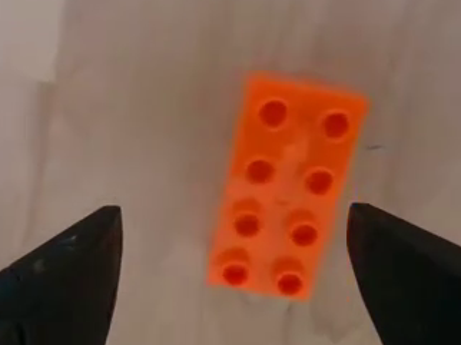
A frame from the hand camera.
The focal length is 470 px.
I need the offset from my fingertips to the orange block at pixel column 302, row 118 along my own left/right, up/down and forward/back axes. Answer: Right: 19 millimetres; up: 22 millimetres; forward: 19 millimetres
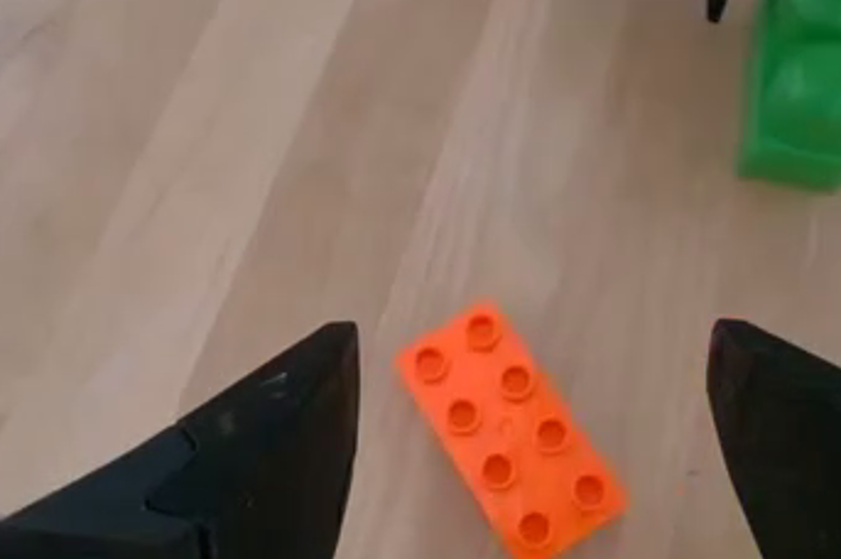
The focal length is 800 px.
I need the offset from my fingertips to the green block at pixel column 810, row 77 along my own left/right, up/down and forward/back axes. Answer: Right: 85 millimetres; up: 22 millimetres; forward: 122 millimetres
